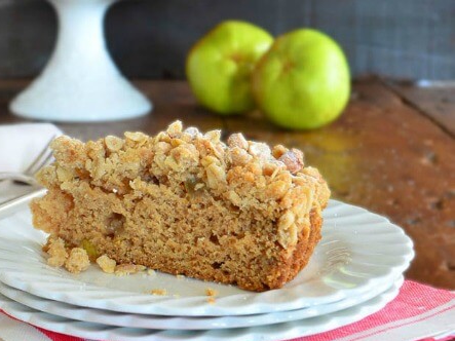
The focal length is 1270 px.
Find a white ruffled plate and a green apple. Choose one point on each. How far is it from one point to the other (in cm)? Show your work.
White ruffled plate: at (318, 283), depth ≈ 48.3 cm
Green apple: at (302, 80), depth ≈ 92.3 cm
Difference in the image plane ≈ 11.9 cm
Depth difference = 92.3 - 48.3 = 44.0 cm
Distance = sqrt(difference in the image plane^2 + depth difference^2) = sqrt(11.9^2 + 44.0^2) = 45.6 cm
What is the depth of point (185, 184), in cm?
52.2
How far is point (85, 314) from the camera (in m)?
0.462
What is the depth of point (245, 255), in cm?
51.4
